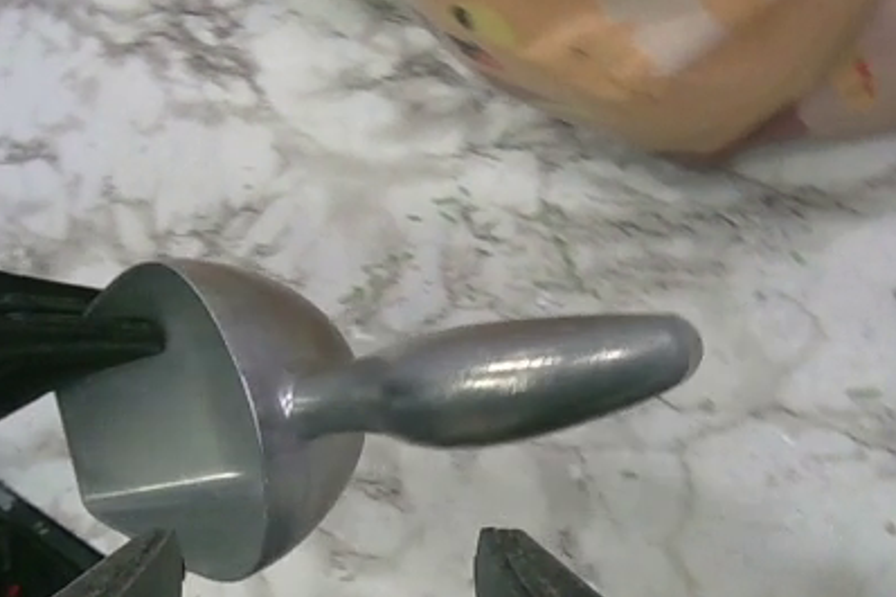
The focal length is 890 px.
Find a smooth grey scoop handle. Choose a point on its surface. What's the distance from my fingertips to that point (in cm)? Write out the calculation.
Where the fingertips would meet: at (328, 541), depth ~ 14.9 cm
Smooth grey scoop handle: at (487, 384), depth ~ 15.1 cm
Forward = object depth - fingertip depth = 15.1 - 14.9 = 0.2 cm
Right of the fingertips ~ 2.7 cm
Down from the fingertips ~ -2.6 cm
Total distance = sqrt(forward**2 + right**2 + down**2) = sqrt(0.2**2 + 2.7**2 + (-2.6)**2) = 3.8 cm
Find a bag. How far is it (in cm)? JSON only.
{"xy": [687, 21], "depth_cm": 24.2}
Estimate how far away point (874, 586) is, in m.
0.292
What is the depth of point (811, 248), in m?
0.312
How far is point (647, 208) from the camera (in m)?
0.350
